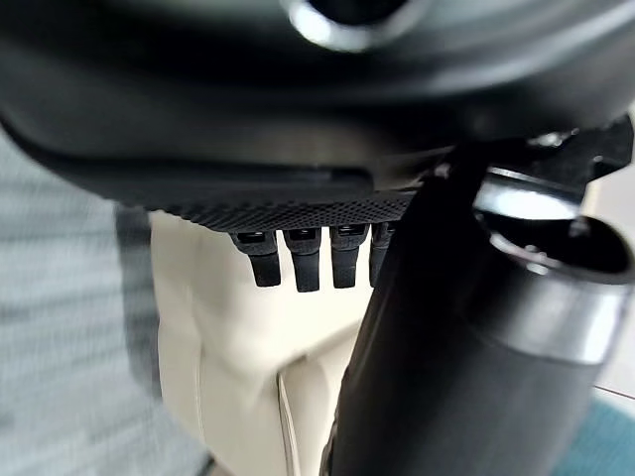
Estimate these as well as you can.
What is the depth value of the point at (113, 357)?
0.749 m.
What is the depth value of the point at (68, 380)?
0.685 m.
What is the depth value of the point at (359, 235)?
0.136 m.
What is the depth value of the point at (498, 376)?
0.061 m.
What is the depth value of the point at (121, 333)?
0.746 m.
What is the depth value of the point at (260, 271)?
0.176 m.
